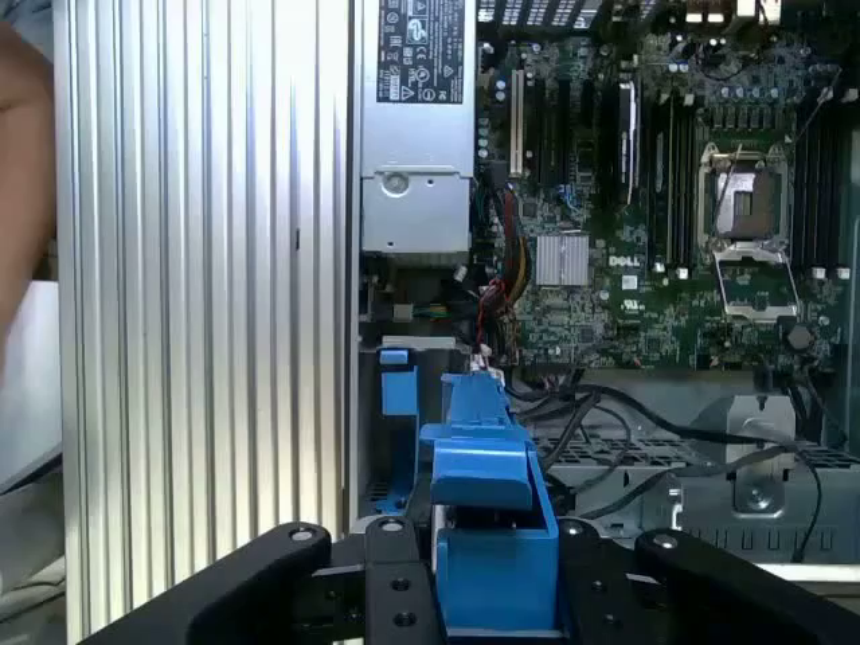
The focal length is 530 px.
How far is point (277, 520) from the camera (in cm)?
49.2
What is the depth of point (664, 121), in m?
0.44
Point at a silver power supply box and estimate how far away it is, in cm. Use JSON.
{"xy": [417, 133], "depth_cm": 30.8}
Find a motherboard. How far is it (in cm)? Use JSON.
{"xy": [667, 167], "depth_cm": 43.9}
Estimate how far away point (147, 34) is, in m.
0.47
